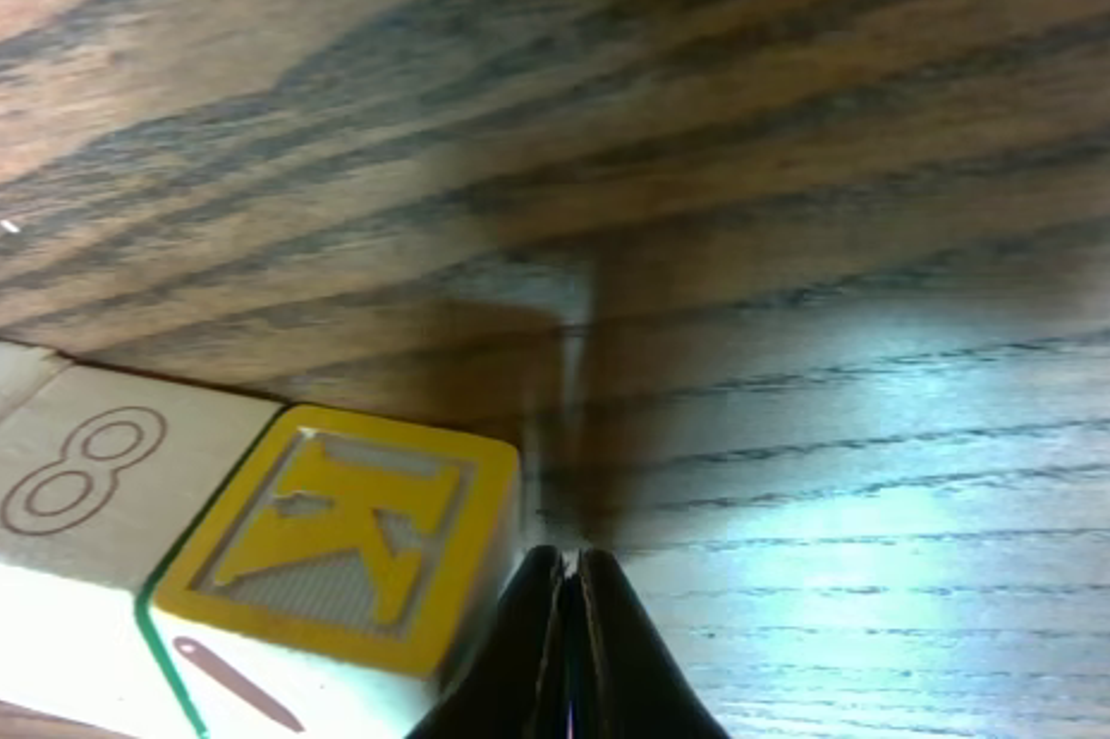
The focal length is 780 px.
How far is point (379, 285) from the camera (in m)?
0.083
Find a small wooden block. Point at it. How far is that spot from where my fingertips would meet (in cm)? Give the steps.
Where the fingertips would meet: pixel (565, 589), depth ≈ 9.5 cm
Small wooden block: pixel (343, 558), depth ≈ 7.7 cm
Forward = object depth - fingertip depth = 7.7 - 9.5 = -1.8 cm
Right of the fingertips ≈ -2.2 cm
Down from the fingertips ≈ -1.0 cm
Total distance = √(forward² + right² + down²) = √((-1.8)² + (-2.2)² + (-1.0)²) = 3.0 cm
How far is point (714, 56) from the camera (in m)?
0.062
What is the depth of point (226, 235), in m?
0.084
